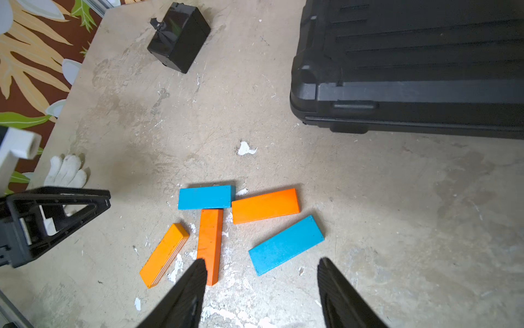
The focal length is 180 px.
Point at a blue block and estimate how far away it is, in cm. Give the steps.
Position in the image: (301, 236)
Endpoints: (253, 263), (318, 227)
Apparent span = sqrt((318 - 253)^2 + (263 - 227)^2) = 74 px
Physical span: about 8.9 cm
Depth = focal length * physical span / apparent span = 180 * 8.9 / 74 = 21.6 cm
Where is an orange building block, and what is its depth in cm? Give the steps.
Position in the image: (210, 234)
Endpoints: (198, 246), (220, 247)
Apparent span = sqrt((220 - 198)^2 + (247 - 246)^2) = 22 px
Physical span: about 3.1 cm
Depth = focal length * physical span / apparent span = 180 * 3.1 / 22 = 25.4 cm
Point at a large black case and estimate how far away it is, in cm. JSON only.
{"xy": [401, 65], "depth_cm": 16.5}
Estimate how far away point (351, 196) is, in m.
0.22
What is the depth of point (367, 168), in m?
0.22
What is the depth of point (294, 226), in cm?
22.3
